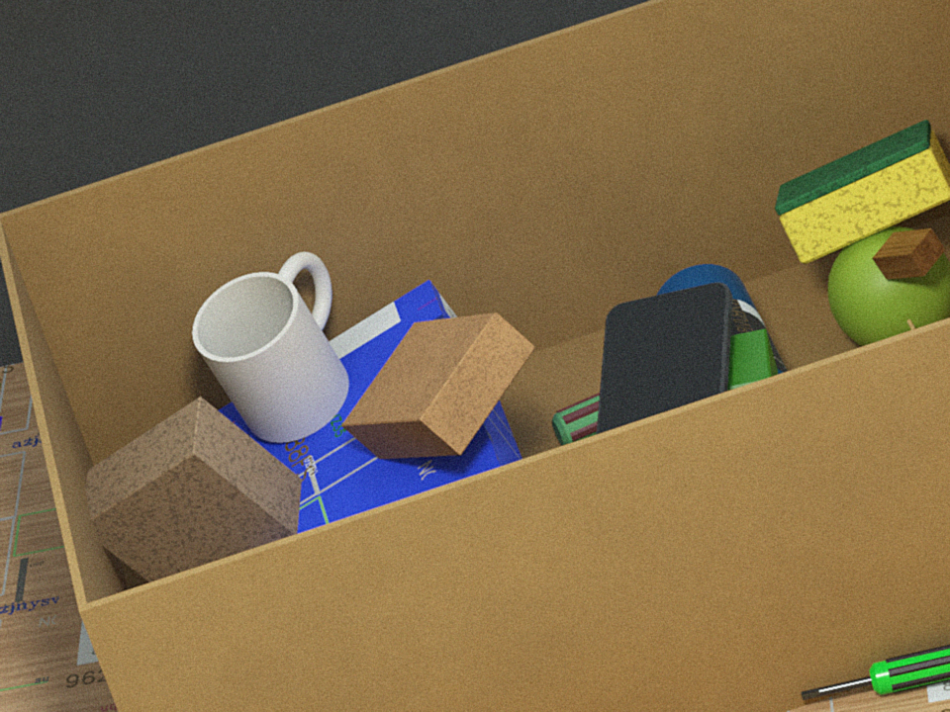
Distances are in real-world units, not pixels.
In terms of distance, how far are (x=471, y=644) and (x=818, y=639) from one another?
19.6cm

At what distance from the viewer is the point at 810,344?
256.4 centimetres

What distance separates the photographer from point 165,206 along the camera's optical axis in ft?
8.238

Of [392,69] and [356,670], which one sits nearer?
[356,670]

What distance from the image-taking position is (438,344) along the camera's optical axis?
7.848 ft

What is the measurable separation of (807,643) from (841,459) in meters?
0.122

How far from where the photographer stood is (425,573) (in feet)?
7.227

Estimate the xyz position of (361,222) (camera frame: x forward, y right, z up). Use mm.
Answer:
(2547, -69, 81)

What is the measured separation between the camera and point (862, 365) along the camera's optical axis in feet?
7.180

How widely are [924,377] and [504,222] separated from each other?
43.8cm

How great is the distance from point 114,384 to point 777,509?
0.520 metres

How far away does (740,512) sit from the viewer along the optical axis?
2.225 m

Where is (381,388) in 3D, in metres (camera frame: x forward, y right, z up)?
(2.416, -0.054, -0.019)

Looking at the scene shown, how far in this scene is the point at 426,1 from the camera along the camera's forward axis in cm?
291.9

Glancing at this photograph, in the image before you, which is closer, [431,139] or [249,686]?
[249,686]

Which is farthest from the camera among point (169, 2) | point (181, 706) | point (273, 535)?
point (169, 2)

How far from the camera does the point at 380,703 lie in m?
2.245

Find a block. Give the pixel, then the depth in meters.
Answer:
[908,253], 2.450 meters
